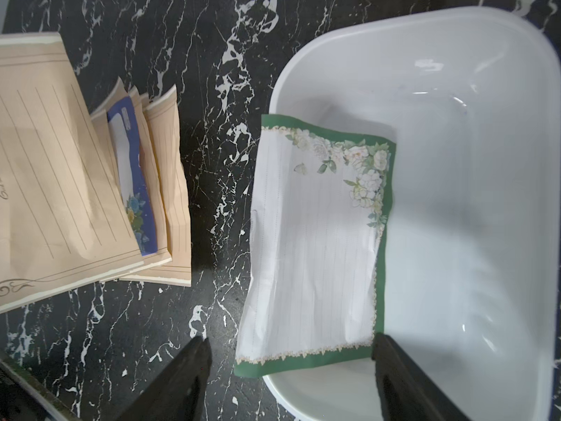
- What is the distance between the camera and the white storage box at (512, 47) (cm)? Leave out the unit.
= 12.6
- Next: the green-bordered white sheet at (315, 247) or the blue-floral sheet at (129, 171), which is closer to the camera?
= green-bordered white sheet
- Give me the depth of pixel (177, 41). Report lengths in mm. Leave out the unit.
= 298
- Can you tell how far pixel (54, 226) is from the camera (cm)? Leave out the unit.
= 20.7
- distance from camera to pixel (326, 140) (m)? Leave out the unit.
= 0.185
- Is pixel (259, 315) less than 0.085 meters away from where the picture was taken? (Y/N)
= N
